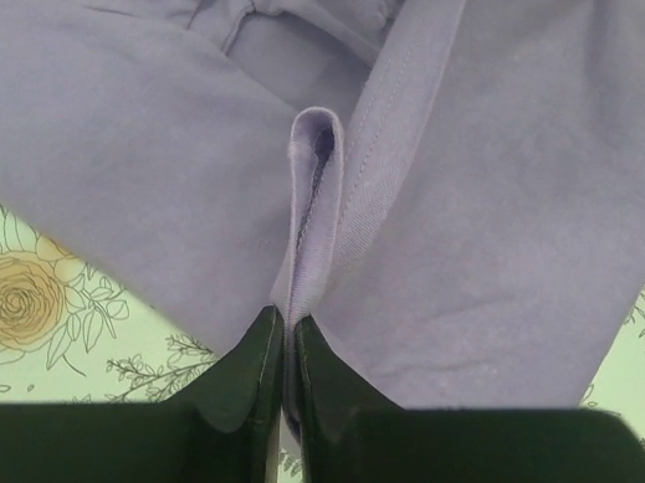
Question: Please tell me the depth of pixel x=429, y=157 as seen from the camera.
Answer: Around 216 mm.

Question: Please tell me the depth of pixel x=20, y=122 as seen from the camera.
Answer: Around 203 mm.

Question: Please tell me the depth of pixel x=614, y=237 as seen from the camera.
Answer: Around 215 mm.

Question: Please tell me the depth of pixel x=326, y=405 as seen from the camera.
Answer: Around 76 mm.

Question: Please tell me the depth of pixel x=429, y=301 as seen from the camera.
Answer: Around 208 mm.

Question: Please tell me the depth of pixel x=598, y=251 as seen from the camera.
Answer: Around 214 mm.

